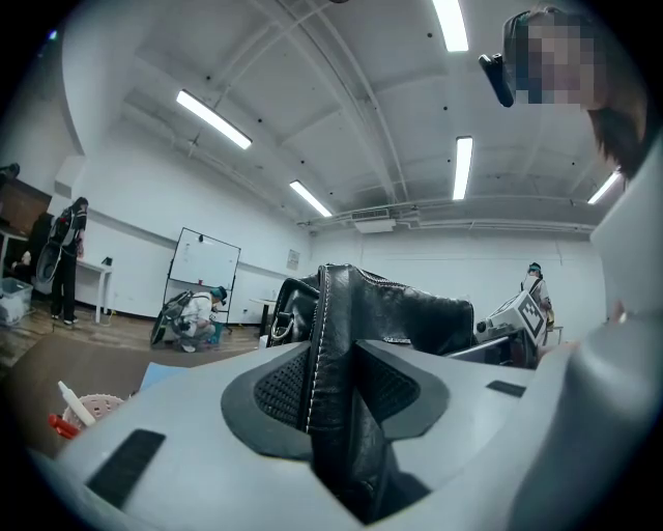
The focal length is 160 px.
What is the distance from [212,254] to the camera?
248.4cm

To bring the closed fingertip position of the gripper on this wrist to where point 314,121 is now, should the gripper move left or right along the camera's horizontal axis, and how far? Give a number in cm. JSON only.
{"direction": "left", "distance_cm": 27.1}

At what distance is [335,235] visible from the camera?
4679 mm

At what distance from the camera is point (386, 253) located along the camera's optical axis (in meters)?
3.790

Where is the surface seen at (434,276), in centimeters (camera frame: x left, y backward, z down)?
(-228.9, -312.8, 26.8)

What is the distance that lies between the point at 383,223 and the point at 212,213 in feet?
11.782

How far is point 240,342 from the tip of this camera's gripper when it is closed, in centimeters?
294.6

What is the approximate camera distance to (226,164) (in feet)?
7.837

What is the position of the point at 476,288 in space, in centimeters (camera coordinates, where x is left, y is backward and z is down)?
(-305.1, -260.9, 51.9)

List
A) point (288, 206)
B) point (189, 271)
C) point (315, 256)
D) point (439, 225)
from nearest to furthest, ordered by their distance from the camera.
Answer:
point (189, 271) < point (439, 225) < point (288, 206) < point (315, 256)

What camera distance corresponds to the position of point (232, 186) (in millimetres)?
2847

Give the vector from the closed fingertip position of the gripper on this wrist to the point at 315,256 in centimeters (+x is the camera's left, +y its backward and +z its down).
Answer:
(52.3, -470.8, -29.3)

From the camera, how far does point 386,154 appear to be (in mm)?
2279

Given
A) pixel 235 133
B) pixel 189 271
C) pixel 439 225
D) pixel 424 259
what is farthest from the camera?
pixel 424 259

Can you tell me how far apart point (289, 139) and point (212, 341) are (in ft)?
11.273

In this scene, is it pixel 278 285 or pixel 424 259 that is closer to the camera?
pixel 424 259

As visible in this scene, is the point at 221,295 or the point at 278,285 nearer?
the point at 221,295

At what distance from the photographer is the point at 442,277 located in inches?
119.28

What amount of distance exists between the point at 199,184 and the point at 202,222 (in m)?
0.767

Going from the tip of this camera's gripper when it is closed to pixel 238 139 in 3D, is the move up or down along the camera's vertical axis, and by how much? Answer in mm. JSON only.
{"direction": "up", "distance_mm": 1724}

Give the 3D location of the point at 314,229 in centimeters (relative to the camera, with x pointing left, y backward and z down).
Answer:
(56.0, -488.5, -110.5)

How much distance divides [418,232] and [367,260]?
1457mm

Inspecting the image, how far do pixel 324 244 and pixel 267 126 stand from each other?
3364mm

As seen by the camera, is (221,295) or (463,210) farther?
(463,210)

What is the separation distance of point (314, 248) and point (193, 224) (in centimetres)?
332.1

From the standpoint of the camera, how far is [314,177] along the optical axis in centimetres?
308.4

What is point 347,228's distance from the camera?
178.72 inches
